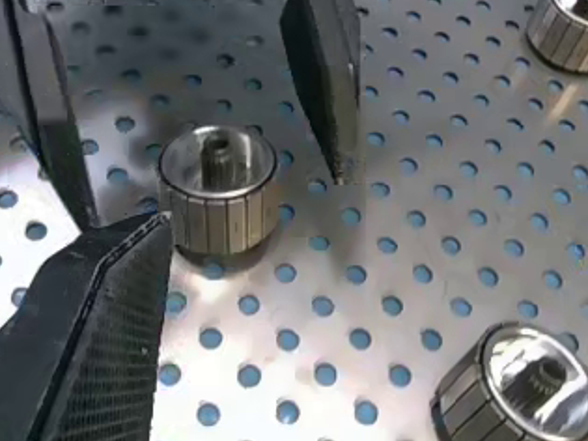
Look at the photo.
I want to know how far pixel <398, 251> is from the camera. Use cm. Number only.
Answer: 22.7
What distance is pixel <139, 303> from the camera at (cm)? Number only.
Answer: 8.9
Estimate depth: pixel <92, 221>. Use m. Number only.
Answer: 0.187
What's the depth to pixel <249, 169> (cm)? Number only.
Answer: 20.5
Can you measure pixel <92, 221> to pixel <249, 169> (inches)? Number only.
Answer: 1.8
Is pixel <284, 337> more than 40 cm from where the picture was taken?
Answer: No
